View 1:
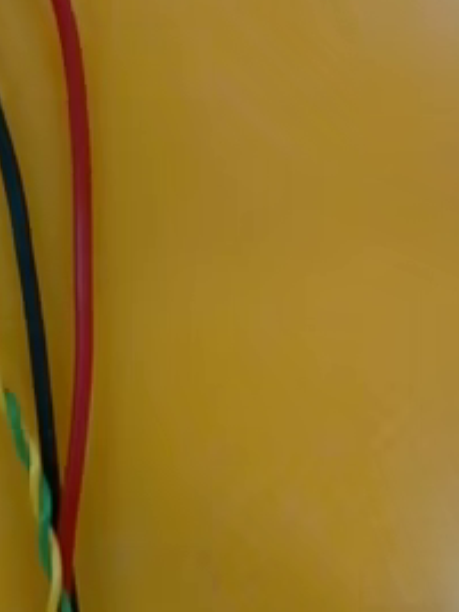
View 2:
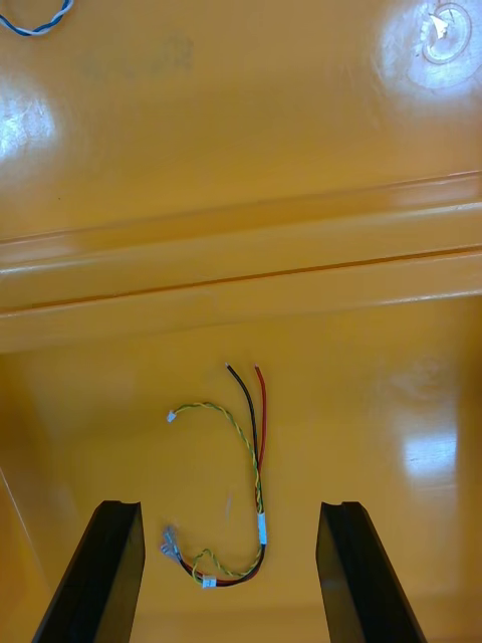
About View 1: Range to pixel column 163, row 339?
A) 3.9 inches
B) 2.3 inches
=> A) 3.9 inches
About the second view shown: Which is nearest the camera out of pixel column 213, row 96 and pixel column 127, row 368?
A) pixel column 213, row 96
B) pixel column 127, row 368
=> A) pixel column 213, row 96
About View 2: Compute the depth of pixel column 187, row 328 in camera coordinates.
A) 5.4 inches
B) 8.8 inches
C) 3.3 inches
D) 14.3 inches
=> A) 5.4 inches
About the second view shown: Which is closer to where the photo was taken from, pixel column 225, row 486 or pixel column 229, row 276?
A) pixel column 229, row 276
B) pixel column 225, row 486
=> A) pixel column 229, row 276
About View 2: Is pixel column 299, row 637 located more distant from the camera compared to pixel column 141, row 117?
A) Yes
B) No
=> A) Yes
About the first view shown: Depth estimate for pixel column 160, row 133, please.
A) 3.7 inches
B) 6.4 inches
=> A) 3.7 inches
